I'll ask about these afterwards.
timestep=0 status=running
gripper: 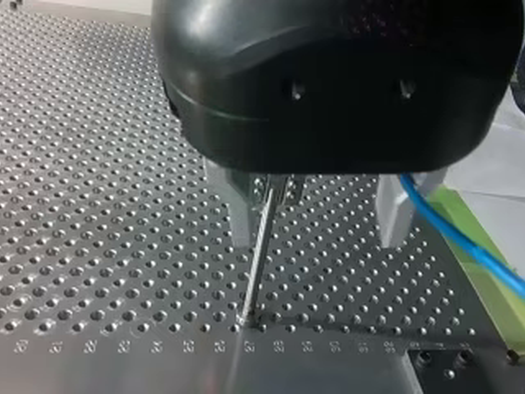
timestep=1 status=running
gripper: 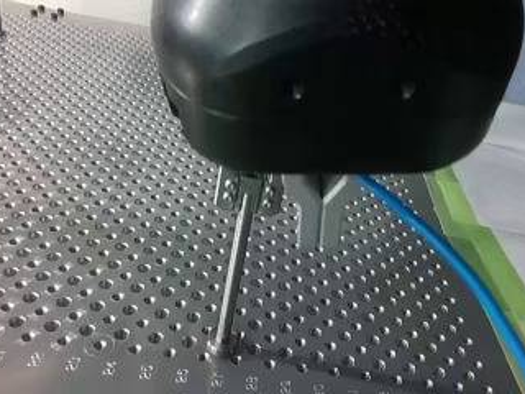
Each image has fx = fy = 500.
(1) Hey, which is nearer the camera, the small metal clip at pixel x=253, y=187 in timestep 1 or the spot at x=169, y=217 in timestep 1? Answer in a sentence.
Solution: That would be the small metal clip at pixel x=253, y=187 in timestep 1.
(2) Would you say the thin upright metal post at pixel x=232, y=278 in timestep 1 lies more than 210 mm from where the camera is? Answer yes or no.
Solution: Yes.
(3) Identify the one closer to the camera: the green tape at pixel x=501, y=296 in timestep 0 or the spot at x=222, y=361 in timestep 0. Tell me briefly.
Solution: Going with the spot at x=222, y=361 in timestep 0.
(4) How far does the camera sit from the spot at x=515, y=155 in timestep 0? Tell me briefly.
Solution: Close to 666 mm.
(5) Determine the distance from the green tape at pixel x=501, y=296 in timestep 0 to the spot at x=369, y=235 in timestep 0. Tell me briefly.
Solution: roughly 120 mm
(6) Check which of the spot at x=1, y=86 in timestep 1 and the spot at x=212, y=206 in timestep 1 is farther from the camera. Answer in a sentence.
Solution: My answer is the spot at x=1, y=86 in timestep 1.
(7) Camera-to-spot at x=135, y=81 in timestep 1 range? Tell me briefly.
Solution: Close to 634 mm.
